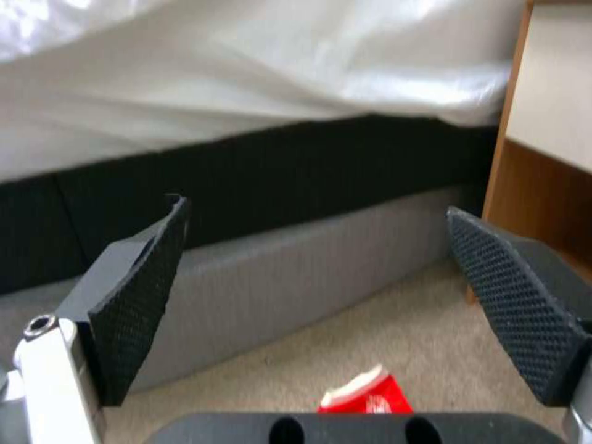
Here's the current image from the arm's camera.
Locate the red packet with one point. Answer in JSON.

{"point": [367, 397]}

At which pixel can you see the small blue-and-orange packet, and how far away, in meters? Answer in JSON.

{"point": null, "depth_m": null}

